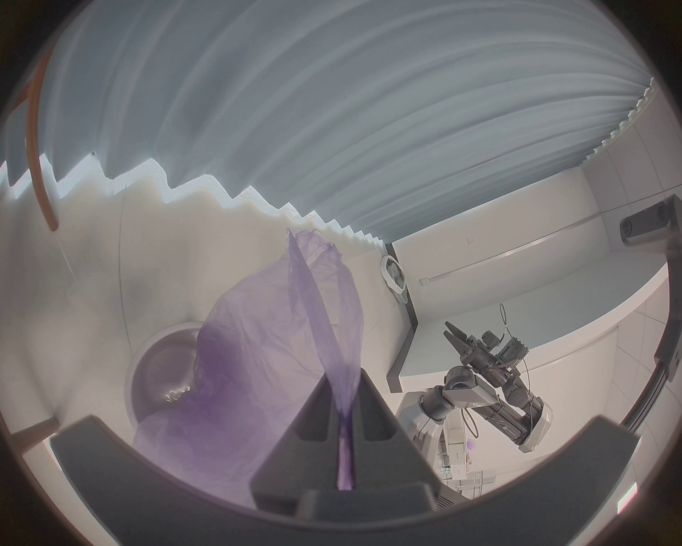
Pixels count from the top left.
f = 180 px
Depth estimate for point (x=467, y=204), please. Roughly is fine.
Answer:
Roughly 147 cm
Quick one: point (x=490, y=255) or point (x=360, y=275), which is farther out from the camera?
Answer:
Point (x=490, y=255)
Next: point (x=402, y=117) or point (x=412, y=298), which is closer to the camera?
Answer:
Point (x=402, y=117)
In terms of distance to the camera, which is greater: point (x=439, y=330) or point (x=440, y=123)?
Answer:
Point (x=439, y=330)
Any idea how far point (x=402, y=117) is from point (x=440, y=123)? Roughly is fine.
Answer:
Roughly 20 cm
